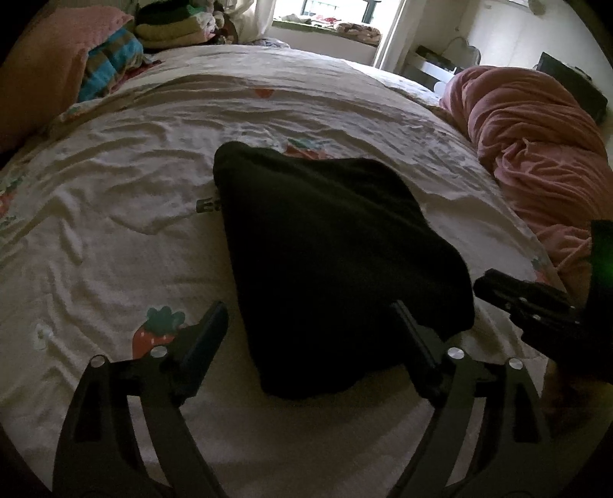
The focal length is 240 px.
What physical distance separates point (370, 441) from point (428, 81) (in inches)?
122.20

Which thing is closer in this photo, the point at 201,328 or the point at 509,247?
the point at 201,328

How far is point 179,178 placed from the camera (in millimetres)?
243

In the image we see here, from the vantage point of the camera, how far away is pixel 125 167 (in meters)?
0.232

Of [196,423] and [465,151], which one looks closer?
[196,423]

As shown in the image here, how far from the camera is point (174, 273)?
0.178 metres

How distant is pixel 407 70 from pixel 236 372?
3.336 meters

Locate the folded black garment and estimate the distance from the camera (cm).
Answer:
(326, 261), 14.5 cm

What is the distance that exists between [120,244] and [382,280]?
0.235 m

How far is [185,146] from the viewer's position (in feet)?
0.921

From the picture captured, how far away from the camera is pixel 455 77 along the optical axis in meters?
0.596

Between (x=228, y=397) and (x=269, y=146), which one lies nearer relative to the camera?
(x=228, y=397)

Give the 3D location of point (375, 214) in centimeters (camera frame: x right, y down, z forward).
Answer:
(5.7, -2.5, 19.0)

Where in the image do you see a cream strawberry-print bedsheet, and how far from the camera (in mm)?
(115,215), 195 mm

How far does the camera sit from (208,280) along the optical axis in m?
0.180

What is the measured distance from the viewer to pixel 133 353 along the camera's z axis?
12.7 cm

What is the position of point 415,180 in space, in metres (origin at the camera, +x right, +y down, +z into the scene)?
(0.176, -0.102, 0.342)

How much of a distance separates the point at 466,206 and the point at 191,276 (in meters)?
0.403

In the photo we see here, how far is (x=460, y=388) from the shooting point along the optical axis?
51mm
